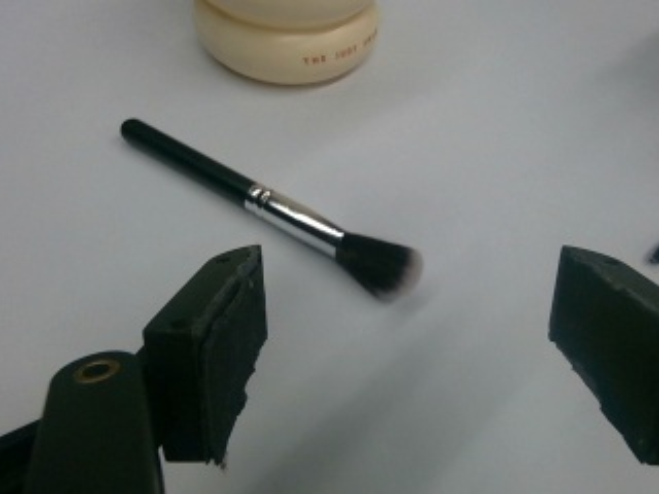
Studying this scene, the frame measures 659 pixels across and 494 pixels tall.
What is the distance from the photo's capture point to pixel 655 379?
0.217 feet

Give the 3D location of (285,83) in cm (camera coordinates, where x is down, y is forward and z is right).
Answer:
(-8.7, 24.1, -2.3)

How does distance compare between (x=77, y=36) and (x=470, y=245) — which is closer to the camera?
(x=470, y=245)

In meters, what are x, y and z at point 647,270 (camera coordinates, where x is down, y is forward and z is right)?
(0.011, 0.194, 0.148)

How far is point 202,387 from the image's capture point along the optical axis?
7.0 centimetres

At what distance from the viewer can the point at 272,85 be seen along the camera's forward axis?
0.810 feet

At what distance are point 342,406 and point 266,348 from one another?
35 mm

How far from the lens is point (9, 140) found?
0.22m

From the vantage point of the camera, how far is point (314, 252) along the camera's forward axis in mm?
192

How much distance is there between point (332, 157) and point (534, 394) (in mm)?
139

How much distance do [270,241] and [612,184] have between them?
179 millimetres

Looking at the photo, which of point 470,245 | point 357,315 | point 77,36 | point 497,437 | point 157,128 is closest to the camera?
point 497,437

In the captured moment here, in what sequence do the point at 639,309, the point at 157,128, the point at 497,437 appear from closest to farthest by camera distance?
1. the point at 639,309
2. the point at 497,437
3. the point at 157,128

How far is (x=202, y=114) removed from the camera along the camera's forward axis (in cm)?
23.3

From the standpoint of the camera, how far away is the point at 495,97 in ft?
0.83

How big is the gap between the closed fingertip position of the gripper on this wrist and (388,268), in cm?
6.2

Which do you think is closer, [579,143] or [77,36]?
[579,143]

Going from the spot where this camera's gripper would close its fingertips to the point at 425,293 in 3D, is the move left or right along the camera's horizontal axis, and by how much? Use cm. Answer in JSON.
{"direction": "right", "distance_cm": 2.0}

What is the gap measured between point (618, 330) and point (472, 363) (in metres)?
0.10

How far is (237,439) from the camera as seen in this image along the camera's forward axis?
151 millimetres

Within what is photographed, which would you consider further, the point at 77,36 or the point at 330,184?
the point at 77,36

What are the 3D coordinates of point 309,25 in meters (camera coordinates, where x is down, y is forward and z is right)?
(-0.105, 0.214, -0.009)

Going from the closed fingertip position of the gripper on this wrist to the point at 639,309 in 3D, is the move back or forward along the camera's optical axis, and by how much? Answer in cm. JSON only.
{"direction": "back", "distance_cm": 4.2}

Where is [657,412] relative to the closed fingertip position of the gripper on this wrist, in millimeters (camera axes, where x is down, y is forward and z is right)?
(19, -46, 32)

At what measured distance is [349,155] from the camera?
0.22m

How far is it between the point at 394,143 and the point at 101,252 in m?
0.14

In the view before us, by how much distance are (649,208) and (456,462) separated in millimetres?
167
